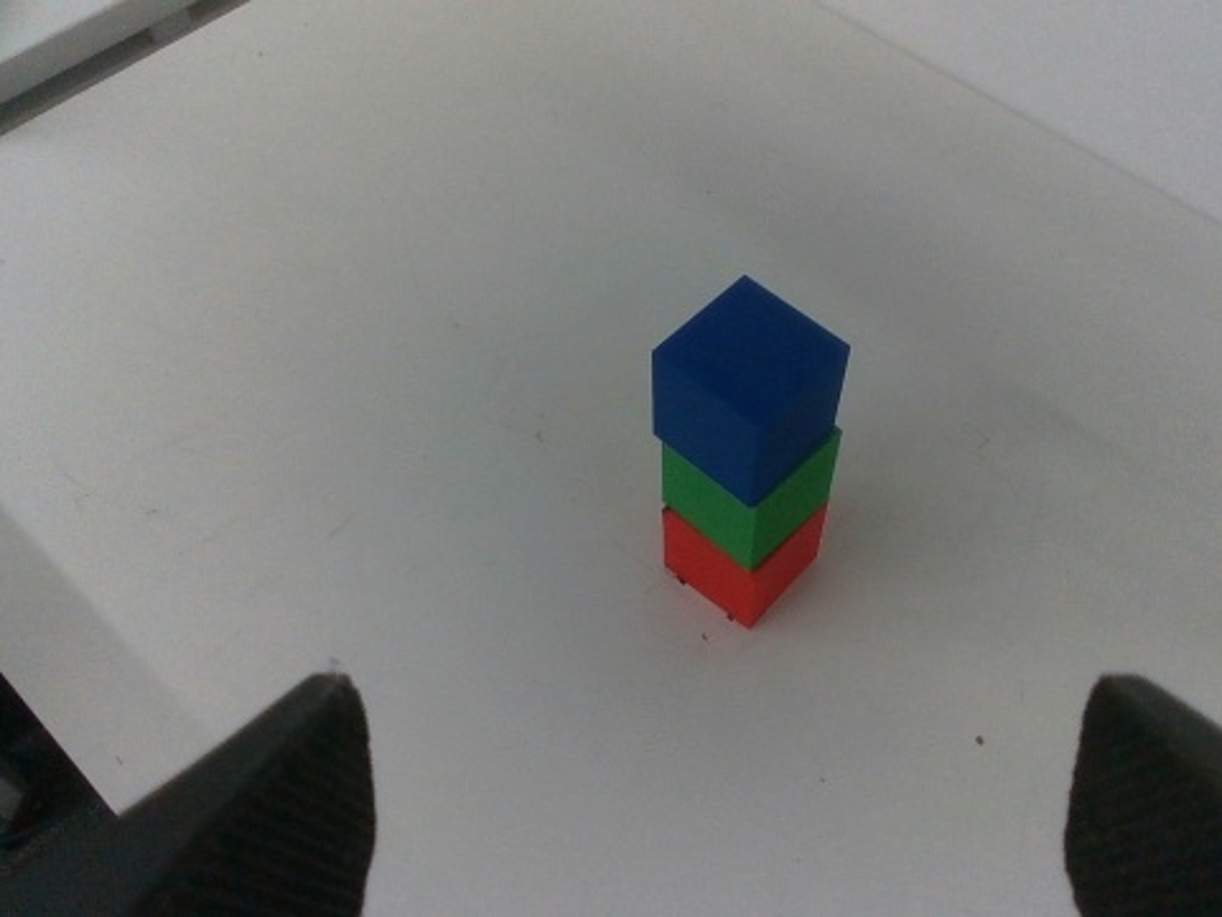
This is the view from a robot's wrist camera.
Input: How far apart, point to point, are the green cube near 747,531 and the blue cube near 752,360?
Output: About 74 mm.
